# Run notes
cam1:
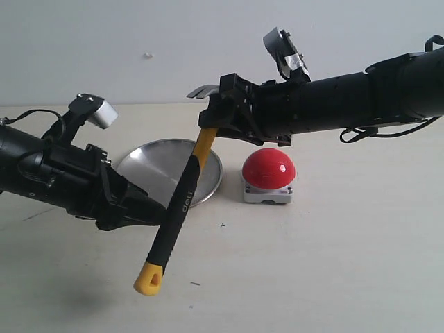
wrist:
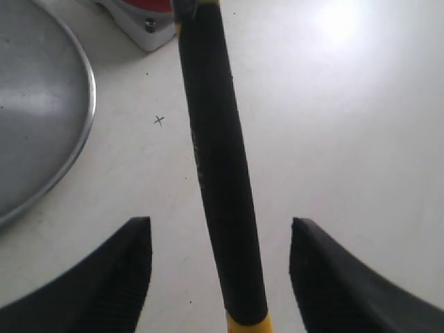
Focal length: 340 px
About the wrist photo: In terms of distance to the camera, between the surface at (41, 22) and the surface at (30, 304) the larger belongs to the surface at (41, 22).
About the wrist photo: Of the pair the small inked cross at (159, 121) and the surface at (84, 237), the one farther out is the small inked cross at (159, 121).
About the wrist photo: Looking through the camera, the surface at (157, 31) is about 11 inches away.
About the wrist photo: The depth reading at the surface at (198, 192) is 10 inches.
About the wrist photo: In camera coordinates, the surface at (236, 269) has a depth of 4 inches.
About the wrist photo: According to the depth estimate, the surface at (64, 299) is 3 inches from the camera.
